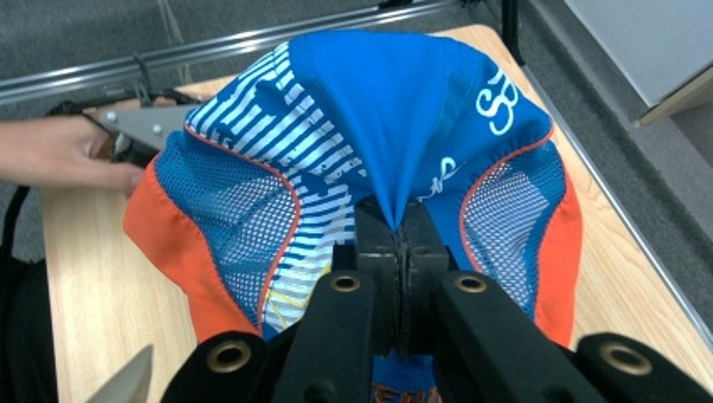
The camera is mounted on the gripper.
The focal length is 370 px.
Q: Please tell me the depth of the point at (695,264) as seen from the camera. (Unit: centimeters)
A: roughly 111.4cm
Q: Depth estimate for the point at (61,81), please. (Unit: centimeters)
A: roughly 111.1cm
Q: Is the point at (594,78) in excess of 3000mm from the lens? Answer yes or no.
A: no
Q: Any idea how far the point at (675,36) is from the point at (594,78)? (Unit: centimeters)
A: roughly 26.5cm
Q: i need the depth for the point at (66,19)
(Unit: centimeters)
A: roughly 123.0cm
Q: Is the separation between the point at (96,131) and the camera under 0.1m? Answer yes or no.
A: no
